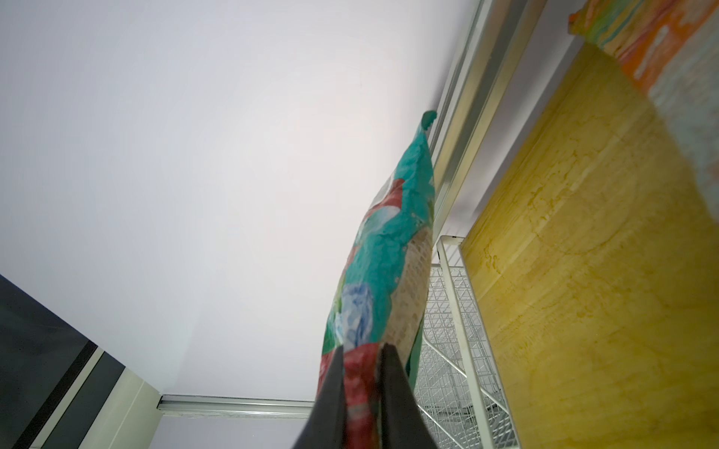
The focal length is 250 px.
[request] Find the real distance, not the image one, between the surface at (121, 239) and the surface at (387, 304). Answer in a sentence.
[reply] Going straight from the surface at (121, 239) to the surface at (387, 304) covers 377 millimetres.
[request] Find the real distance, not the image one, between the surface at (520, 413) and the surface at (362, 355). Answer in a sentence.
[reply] Going straight from the surface at (520, 413) to the surface at (362, 355) covers 162 millimetres.
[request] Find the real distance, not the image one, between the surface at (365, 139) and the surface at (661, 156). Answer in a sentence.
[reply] Going straight from the surface at (365, 139) to the surface at (661, 156) covers 171 millimetres.
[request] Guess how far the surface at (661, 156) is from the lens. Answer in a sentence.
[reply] The depth at the surface at (661, 156) is 105 millimetres.
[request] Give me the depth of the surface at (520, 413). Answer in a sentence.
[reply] The surface at (520, 413) lies at roughly 164 millimetres from the camera.
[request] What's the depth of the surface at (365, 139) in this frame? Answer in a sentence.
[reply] The range from the camera to the surface at (365, 139) is 218 millimetres.
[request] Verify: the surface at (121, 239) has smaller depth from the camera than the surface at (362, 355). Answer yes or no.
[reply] No.
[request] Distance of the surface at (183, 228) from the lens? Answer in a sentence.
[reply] The distance between the camera and the surface at (183, 228) comes out to 294 millimetres.
